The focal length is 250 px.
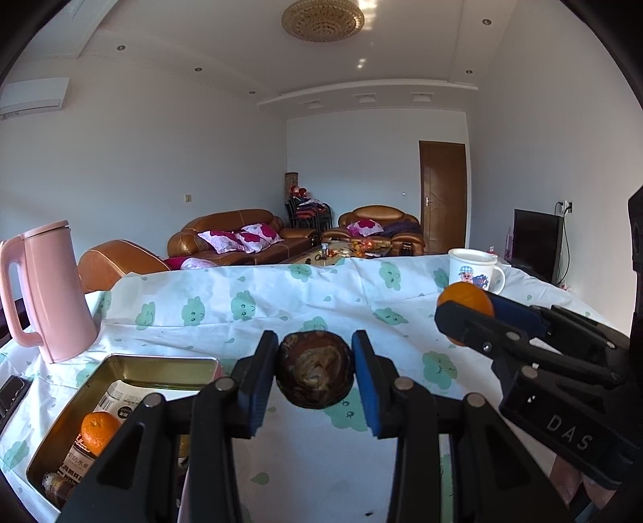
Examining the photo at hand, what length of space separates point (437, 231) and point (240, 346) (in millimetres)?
4387

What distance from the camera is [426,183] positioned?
3811mm

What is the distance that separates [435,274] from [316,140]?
4606 mm

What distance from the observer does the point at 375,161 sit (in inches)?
157.81

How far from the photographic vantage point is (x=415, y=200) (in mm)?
3955

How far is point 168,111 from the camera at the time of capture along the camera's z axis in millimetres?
2024

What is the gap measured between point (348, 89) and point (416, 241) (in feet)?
8.58

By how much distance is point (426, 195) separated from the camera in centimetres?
387.5

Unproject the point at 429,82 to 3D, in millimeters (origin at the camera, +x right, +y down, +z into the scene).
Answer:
(1724, -2899, 2534)

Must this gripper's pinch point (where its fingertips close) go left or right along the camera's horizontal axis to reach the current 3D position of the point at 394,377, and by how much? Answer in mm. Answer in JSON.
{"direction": "right", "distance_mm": 30}

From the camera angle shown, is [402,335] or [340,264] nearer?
[402,335]

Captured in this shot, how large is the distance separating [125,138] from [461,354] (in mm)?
2937

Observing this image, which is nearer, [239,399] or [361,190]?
[239,399]

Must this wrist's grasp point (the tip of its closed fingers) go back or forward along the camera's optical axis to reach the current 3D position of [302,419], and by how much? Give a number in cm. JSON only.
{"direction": "forward", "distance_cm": 6.5}

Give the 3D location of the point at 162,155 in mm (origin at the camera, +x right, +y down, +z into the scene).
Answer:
(-1715, -1345, 2142)

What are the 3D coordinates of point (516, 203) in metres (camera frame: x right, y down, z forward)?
(2.457, -0.872, 2.150)

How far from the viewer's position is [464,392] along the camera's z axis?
0.20 meters

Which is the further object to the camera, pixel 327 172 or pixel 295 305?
pixel 327 172

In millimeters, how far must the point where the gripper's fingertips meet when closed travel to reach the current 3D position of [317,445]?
110

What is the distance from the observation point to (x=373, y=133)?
3.87 meters

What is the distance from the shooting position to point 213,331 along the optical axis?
1.155 ft

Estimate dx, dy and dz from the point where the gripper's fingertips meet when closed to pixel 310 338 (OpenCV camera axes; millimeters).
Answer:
(-2, -6, -22)

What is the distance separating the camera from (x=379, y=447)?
15.9 centimetres

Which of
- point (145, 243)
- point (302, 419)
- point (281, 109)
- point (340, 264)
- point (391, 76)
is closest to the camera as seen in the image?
point (302, 419)

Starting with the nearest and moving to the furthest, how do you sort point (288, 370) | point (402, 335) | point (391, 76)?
point (288, 370)
point (402, 335)
point (391, 76)

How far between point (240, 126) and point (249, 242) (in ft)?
6.85

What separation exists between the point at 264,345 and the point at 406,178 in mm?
4505
